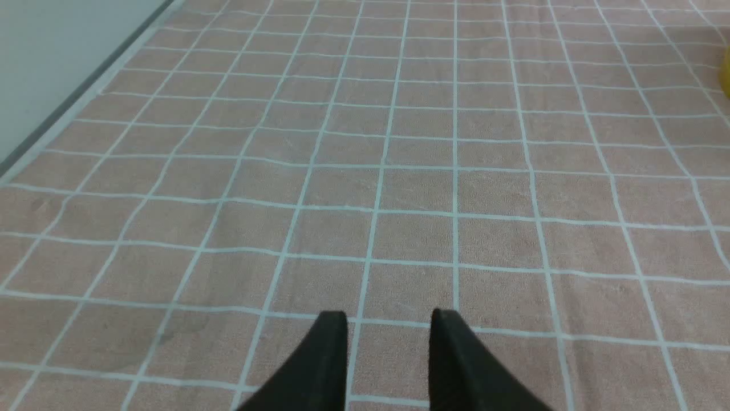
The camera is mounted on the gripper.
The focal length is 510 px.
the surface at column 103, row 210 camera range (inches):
12.5
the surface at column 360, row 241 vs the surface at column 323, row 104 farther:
surface at column 323, row 104
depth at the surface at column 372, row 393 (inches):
9.1
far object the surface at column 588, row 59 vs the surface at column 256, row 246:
surface at column 588, row 59
